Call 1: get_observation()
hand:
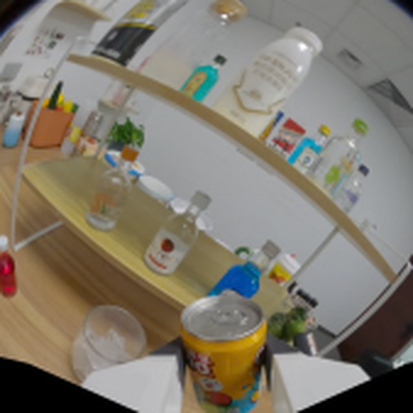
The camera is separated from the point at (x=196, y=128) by 191.6 centimeters.
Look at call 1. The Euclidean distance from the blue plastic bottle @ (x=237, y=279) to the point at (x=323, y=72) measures 231.9 centimeters.
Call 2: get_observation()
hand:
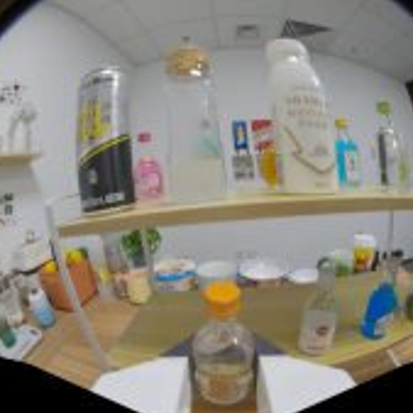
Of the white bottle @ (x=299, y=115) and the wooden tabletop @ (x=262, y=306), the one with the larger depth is the wooden tabletop.
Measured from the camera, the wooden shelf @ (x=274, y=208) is 13.3 centimeters away.
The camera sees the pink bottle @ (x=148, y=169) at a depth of 27.4 centimeters.
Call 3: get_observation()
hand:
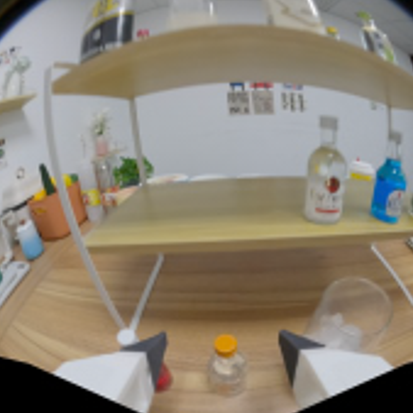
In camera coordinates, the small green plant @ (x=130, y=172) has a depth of 131.7 centimeters.
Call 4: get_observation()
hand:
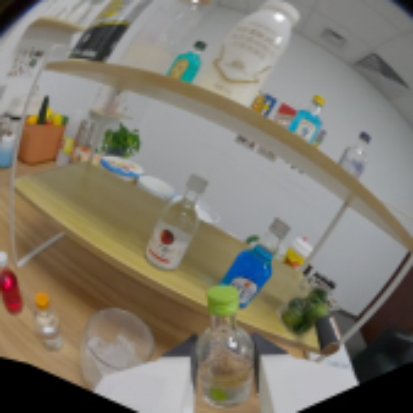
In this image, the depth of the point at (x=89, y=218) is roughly 22.5 centimeters.
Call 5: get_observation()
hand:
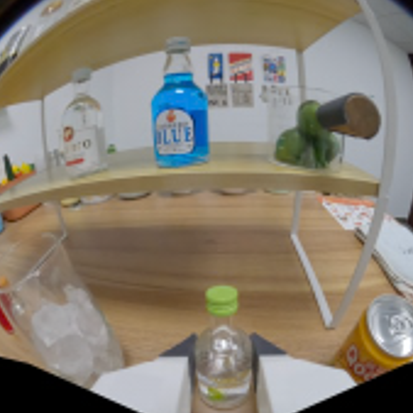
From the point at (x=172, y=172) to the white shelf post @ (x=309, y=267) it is 23.5 centimeters.
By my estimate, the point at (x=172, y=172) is 12.7 centimeters from the camera.
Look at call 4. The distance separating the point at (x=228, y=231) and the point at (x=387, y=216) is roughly 198.7 centimeters.
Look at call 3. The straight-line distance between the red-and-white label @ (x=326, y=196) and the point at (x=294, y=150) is 189.6 centimeters.
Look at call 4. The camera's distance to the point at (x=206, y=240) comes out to 31.4 centimeters.
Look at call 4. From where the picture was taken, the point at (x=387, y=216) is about 13.6 centimeters away.
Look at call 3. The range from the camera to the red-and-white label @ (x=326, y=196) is 16.4 centimeters.
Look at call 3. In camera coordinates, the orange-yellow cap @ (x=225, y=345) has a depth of 13.8 centimeters.
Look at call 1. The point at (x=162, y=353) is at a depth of 9.0 centimeters.
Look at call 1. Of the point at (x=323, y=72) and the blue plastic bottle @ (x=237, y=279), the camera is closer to the blue plastic bottle @ (x=237, y=279).
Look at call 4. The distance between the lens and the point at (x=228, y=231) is 210.7 centimeters.
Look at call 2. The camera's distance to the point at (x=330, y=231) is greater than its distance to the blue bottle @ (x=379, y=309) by 171.6 centimeters.
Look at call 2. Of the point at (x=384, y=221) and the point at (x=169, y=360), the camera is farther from the point at (x=384, y=221).
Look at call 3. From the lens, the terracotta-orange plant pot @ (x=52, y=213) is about 53.5 centimeters away.
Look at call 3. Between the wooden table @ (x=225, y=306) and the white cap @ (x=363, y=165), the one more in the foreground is the wooden table.
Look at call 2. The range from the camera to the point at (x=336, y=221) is 185.0 centimeters.
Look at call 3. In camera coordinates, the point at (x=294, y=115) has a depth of 172.2 centimeters.
